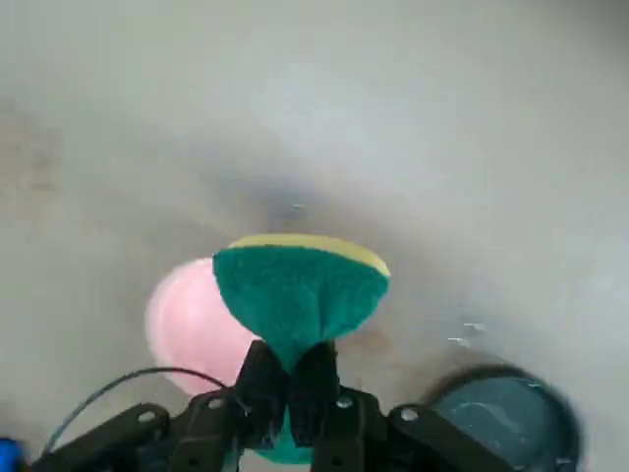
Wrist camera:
Operator: I want to know how far the spot at pixel [576, 91] is from the camera. Roughly is fine.
Robot: 32 cm
Operator: Range to the sponge at pixel [300, 289]? Roughly is fine.
Robot: 13 cm
Operator: Need to know the nearer one: the spot at pixel [392, 262] or the spot at pixel [397, 447].
Robot: The spot at pixel [397, 447]
